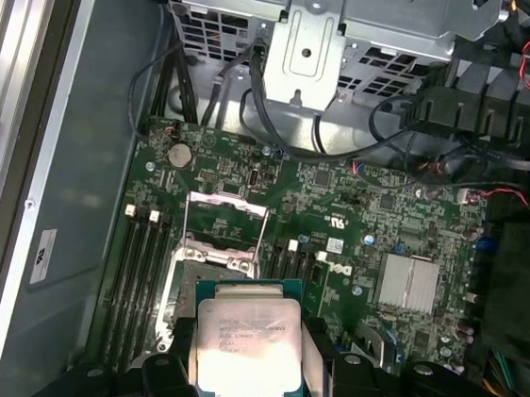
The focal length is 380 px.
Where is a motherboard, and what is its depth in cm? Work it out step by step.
Location: (217, 206)
Opposite edges: (113, 237), (463, 315)
Apparent span = √((463 − 113)² + (315 − 237)²) = 359 px
True span ≈ 30.2 cm
Distance = focal length × true span ÷ apparent span = 380 × 30.2 ÷ 359 = 32.0 cm
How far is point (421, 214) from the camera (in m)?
0.317
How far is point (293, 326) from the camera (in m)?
0.153
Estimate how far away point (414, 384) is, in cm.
10.2
